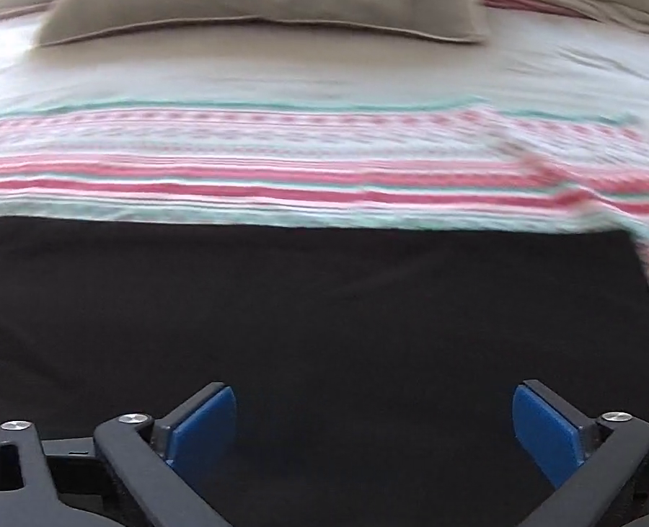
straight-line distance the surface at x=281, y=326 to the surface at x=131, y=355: 8.7 centimeters
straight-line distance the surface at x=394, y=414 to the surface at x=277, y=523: 7.9 centimeters
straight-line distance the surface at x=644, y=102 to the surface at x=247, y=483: 55.0 centimeters
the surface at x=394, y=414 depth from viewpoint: 25.3 centimeters
